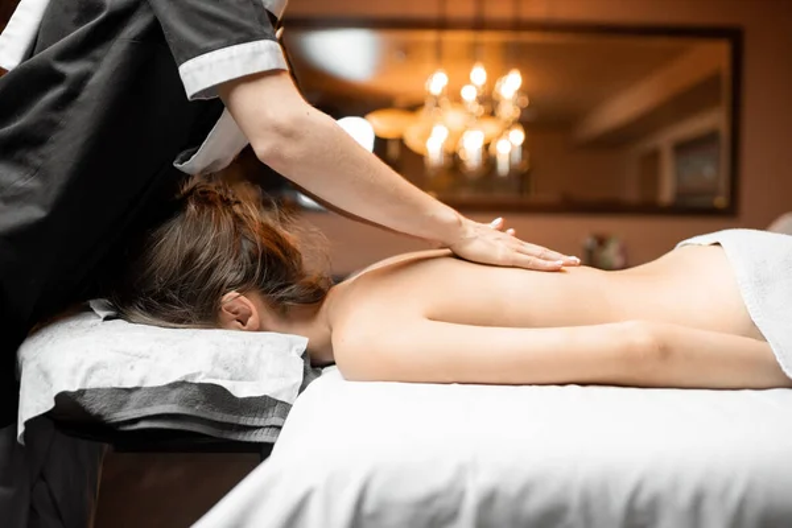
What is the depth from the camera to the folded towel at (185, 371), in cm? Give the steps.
Edges: (18, 369), (316, 373)
Physical size parallel to the image plane ≈ 39.8 cm
Size in pixels = √((316 - 18)² + (373 - 369)²) = 298 px
Focal length ≈ 840 px
Distance from the camera = focal length · physical size / size in pixels = 840 · 39.8 / 298 = 112.2 cm
